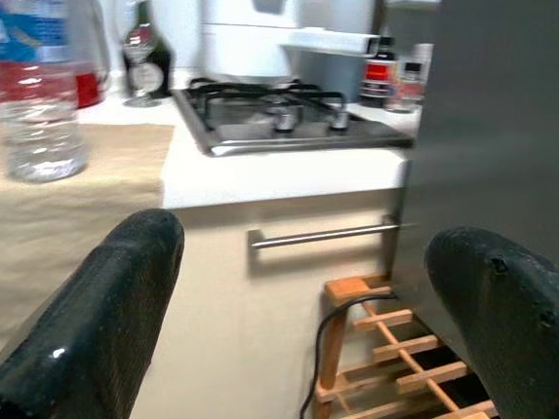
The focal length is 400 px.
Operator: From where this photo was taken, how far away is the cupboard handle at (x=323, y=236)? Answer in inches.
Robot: roughly 17.8 inches
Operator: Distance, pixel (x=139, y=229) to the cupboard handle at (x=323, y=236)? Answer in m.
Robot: roughly 0.378 metres
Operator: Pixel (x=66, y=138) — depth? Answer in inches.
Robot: roughly 13.5 inches
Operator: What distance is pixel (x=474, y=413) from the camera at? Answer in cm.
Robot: roughly 35.1 centimetres
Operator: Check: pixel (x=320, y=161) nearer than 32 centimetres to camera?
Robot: no
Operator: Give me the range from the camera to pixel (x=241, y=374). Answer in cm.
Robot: roughly 52.4 centimetres
